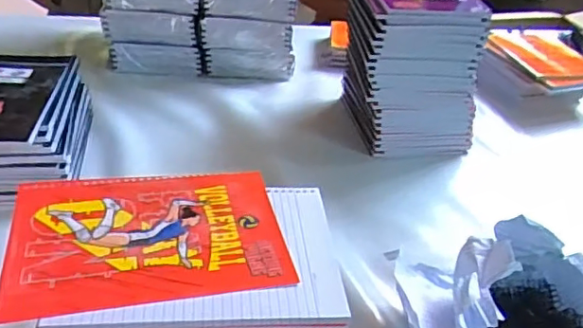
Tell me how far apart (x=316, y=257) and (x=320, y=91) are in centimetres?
66.7

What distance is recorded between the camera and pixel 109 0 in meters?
1.024

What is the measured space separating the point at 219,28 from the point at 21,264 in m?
0.721

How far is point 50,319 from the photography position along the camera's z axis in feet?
1.205

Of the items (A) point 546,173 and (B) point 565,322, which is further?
(A) point 546,173

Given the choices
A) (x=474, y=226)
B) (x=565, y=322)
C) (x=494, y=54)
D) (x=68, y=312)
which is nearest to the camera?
(x=68, y=312)

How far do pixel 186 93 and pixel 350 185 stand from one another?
1.203 feet

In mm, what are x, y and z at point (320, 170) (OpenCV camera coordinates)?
(43, 9, 858)

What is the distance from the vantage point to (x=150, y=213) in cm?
46.4

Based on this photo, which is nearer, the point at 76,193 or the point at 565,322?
the point at 76,193

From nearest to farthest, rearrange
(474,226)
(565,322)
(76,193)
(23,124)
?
1. (76,193)
2. (565,322)
3. (23,124)
4. (474,226)

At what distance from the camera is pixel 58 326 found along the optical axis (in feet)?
1.213

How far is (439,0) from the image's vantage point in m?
0.852

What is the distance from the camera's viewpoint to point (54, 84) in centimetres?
76.1

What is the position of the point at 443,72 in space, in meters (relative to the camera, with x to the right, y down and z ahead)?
(0.224, -0.135, 0.847)

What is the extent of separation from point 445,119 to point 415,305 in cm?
37.1

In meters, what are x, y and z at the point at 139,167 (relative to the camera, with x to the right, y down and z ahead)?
(-0.219, 0.005, 0.836)

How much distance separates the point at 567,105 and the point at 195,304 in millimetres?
968

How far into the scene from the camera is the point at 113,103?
955 mm

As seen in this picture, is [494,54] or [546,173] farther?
[494,54]

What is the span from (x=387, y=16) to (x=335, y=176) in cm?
23.8

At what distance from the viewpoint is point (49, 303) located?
37.6 cm

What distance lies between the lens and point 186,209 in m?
0.473
